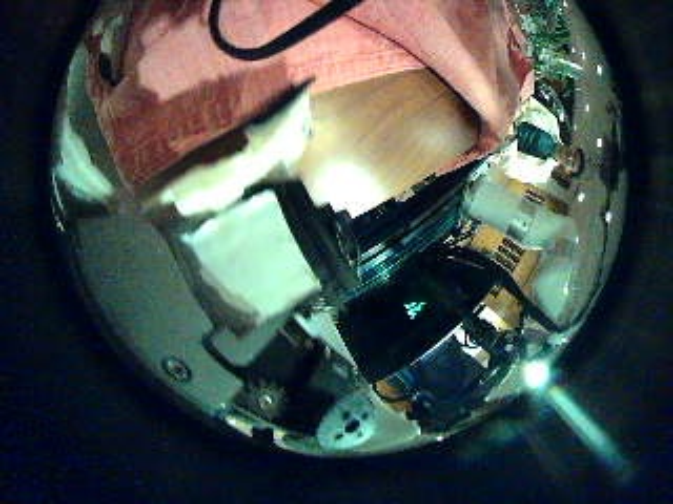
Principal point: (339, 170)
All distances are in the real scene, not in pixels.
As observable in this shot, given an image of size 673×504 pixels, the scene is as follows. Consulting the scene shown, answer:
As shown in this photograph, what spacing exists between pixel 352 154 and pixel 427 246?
0.341 metres

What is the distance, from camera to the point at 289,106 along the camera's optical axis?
2.25 inches

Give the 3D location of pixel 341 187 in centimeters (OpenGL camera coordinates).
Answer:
(0.2, -0.9, -8.3)

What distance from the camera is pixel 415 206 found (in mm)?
247

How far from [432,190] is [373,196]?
22.9 centimetres

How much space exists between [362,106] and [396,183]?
0.055 meters

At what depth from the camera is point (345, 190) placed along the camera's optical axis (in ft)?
0.279

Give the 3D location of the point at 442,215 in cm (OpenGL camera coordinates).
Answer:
(20.5, -8.9, -27.3)

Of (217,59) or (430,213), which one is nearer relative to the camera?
(217,59)

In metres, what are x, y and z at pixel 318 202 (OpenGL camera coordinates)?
(-0.010, -0.017, -0.081)

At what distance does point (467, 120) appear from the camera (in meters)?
0.117

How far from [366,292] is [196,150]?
1.139 feet

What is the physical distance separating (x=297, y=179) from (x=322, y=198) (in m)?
0.017

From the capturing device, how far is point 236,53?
4.2 centimetres

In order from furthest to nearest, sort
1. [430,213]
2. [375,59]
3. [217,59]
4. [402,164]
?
1. [430,213]
2. [402,164]
3. [375,59]
4. [217,59]

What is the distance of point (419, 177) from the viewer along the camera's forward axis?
4.29 inches

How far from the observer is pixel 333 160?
7.6cm

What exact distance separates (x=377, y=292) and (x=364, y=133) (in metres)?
0.356

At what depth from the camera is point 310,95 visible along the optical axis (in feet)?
0.201

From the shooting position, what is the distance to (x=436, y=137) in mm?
103

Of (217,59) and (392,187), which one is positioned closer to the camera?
(217,59)

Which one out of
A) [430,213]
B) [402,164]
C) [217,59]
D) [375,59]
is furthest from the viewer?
[430,213]

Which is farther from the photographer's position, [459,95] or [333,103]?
[459,95]
